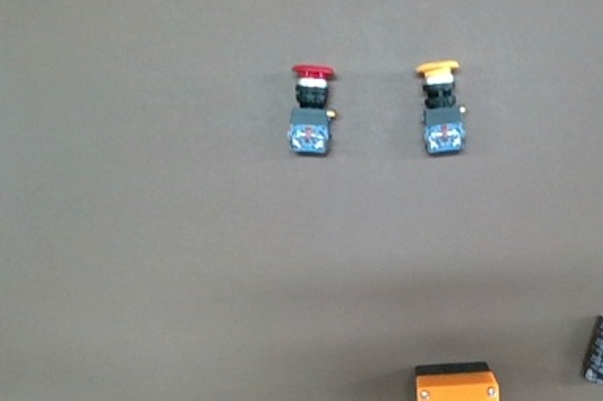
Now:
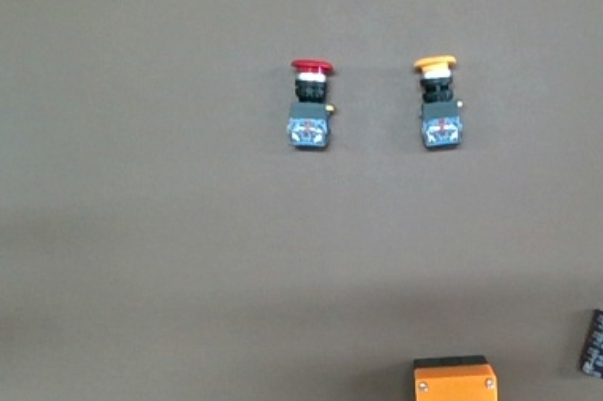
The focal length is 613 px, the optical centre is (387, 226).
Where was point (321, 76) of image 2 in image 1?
[322, 81]
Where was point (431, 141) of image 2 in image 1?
[434, 147]
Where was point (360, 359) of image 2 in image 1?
[362, 365]
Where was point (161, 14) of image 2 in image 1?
[160, 18]
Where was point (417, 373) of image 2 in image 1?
[419, 381]
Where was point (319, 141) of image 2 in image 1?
[320, 147]
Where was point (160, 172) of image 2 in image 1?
[159, 178]
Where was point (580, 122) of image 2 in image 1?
[584, 127]
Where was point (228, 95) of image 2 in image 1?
[227, 100]
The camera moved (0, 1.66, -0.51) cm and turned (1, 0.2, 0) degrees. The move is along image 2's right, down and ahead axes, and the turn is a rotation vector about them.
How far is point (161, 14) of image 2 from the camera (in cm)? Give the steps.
Same point in image 1: (160, 18)
Lens distortion: small
With the camera's turn undone = (160, 18) rotated by (-1, -0.2, 0) degrees = (159, 30)
Parallax in y = 30 - 14 = 16 px
Pixels from centre = 30 - 226 = -196 px
Depth = (focal length * move down - pixels from centre * move ahead) / parallax = (613 * 1.66 - (-196) * (-0.51)) / 16 = (1017.58 - 99.96) / 16 = 917.62 / 16 = 57.4 cm
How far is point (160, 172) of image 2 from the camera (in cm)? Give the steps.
Same point in image 1: (159, 178)
Lens distortion: small
With the camera's turn undone = (159, 178) rotated by (-1, -0.2, 0) degrees = (157, 189)
Parallax in y = 189 - 172 = 17 px
Pixels from centre = 189 - 226 = -37 px
Depth = (focal length * move down - pixels from centre * move ahead) / parallax = (613 * 1.66 - (-37) * (-0.51)) / 17 = (1017.58 - 18.87) / 17 = 998.71 / 17 = 58.7 cm
